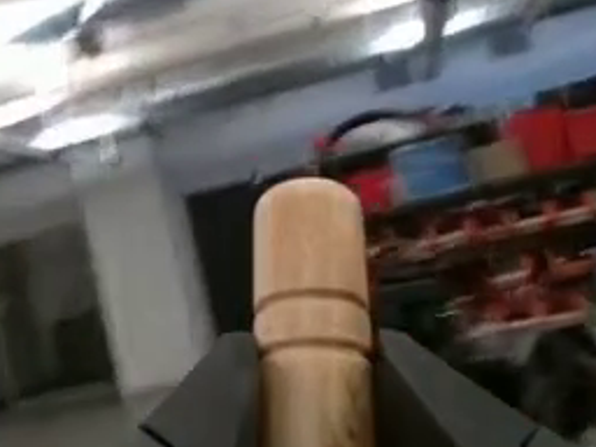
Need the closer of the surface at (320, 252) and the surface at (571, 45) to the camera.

The surface at (320, 252)

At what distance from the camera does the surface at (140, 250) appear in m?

~5.22 m

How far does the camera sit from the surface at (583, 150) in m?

~1.97 m

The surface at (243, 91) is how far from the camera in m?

~5.22 m

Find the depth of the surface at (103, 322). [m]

~5.18 m

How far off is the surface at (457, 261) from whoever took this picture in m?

~2.10 m

